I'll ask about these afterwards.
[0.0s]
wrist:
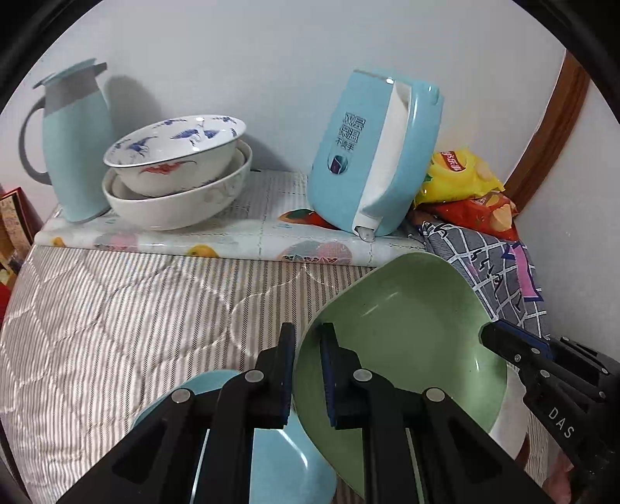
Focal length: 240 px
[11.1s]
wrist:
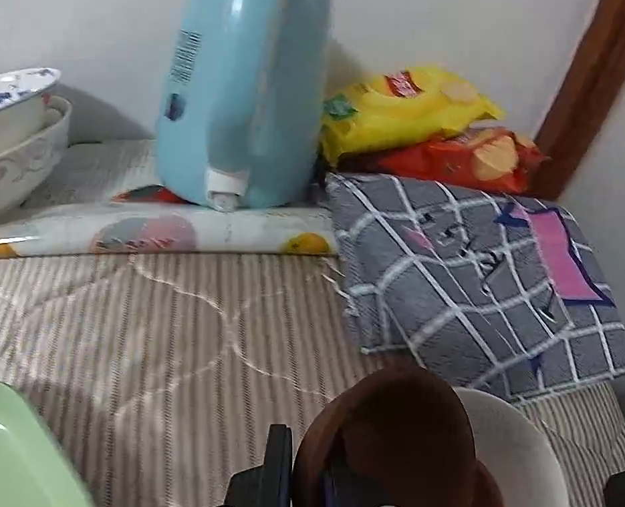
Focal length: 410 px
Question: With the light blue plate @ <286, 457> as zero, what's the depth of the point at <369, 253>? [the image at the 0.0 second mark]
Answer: Just about 121mm.

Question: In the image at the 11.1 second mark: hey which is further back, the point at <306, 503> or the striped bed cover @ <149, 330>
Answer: The striped bed cover @ <149, 330>, I'd say.

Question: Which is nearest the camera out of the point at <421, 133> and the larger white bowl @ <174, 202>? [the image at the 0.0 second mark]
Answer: Going with the point at <421, 133>.

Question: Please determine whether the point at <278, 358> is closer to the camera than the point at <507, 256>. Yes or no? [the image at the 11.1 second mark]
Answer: yes

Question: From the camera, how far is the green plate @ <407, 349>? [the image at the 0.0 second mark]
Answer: It's roughly 147mm from the lens.

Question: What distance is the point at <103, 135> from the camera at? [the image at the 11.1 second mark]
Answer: 413mm or so.

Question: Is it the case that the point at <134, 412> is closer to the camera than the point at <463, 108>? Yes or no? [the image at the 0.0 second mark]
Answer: yes

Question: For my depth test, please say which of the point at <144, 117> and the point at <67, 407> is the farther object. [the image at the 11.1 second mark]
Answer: Probably the point at <144, 117>.

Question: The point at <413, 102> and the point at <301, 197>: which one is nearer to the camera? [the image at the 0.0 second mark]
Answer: The point at <413, 102>, I think.

